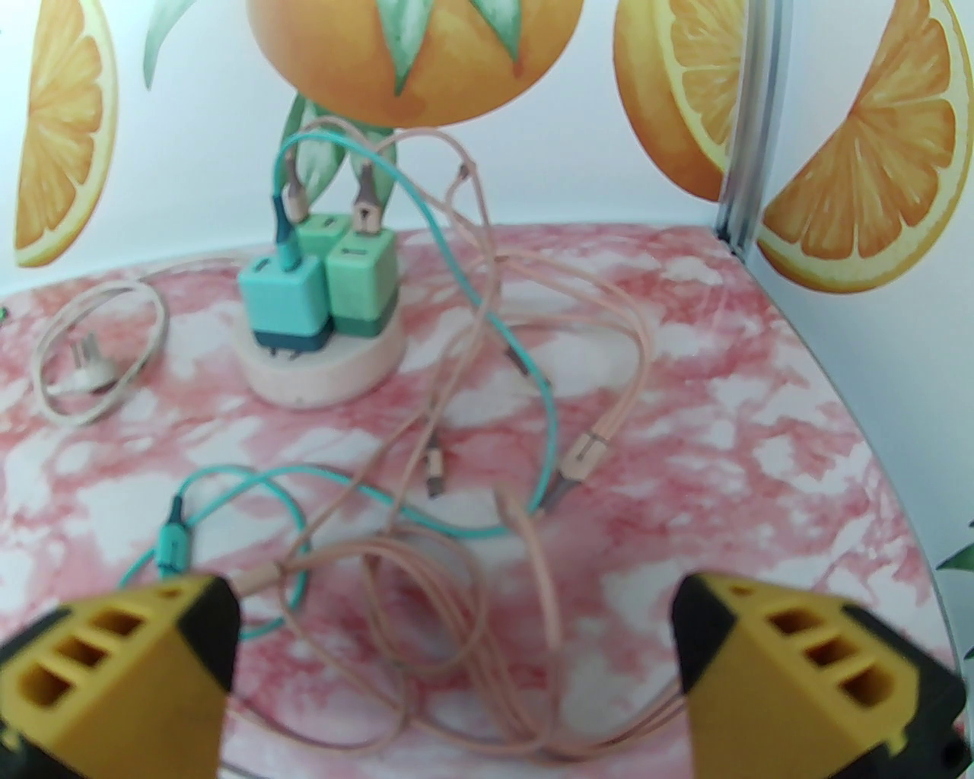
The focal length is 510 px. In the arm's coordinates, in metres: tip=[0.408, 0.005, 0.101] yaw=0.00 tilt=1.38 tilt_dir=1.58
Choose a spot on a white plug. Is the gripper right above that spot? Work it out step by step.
White plug: at (96, 371)
Spot straight below the gripper: (469, 714)
Error right in the image ≈ -0.229 m
Error up in the image ≈ 0.159 m
Image right, in the arm's axes = (cos(yaw), sin(yaw)) = (cos(0.00), sin(0.00)) = (1.000, 0.000)
Image up, in the arm's axes = (-sin(yaw), cos(yaw)) = (0.000, 1.000)
Move = error right · image right + error up · image up = -0.229 · (1.000, 0.000) + 0.159 · (0.000, 1.000) = (-0.229, 0.159) m
Goal = tip + move = (0.408, 0.005) + (-0.229, 0.159) = (0.179, 0.164) m
Distance to move = √((-0.229)² + 0.159²) = 0.279 m
Lined up (within 0.02 m)? 0.279 ≥ 0.02, so no
